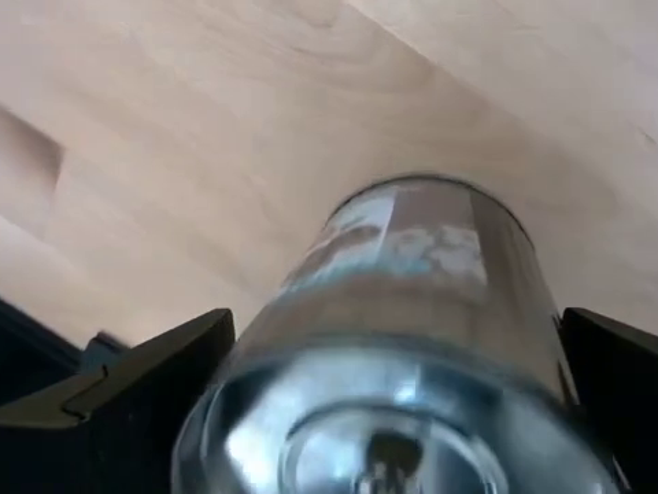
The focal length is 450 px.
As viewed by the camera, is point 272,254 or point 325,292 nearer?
point 325,292

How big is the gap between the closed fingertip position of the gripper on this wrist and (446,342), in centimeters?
4.4

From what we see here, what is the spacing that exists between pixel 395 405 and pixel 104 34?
14.9cm

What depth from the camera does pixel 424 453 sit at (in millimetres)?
65

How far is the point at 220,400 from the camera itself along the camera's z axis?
0.228 feet

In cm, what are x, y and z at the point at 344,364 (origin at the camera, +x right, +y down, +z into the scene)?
(0.2, 1.7, 6.4)

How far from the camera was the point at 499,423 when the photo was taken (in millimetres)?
62

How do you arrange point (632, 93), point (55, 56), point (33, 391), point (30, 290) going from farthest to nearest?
1. point (33, 391)
2. point (30, 290)
3. point (55, 56)
4. point (632, 93)

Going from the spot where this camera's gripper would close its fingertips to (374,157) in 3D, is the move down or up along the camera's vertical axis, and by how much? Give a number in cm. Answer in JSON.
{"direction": "up", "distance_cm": 4.7}

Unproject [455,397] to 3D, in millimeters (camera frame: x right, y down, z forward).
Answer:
(18, 22, 63)

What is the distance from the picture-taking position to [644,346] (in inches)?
3.06

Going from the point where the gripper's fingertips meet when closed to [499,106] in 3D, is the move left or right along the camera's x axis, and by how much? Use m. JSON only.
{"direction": "right", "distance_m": 0.032}

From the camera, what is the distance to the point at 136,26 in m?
0.143

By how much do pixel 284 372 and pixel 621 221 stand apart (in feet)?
0.369

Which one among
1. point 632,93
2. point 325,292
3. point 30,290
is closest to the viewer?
point 325,292

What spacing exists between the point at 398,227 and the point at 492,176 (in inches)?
1.75

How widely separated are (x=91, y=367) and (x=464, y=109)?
0.191 metres

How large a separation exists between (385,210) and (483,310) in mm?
47

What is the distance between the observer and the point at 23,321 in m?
0.214

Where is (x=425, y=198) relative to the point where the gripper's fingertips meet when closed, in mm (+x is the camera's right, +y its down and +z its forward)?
(10, -32, 14)

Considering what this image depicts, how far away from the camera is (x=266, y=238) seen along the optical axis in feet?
0.527

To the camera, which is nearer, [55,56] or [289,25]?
[289,25]

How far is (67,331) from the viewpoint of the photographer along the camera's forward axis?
21.1 centimetres

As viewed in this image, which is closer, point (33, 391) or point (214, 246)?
point (214, 246)

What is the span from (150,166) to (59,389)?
110 millimetres

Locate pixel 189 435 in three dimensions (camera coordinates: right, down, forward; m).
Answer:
(-0.023, 0.031, 0.073)

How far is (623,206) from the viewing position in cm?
12.3
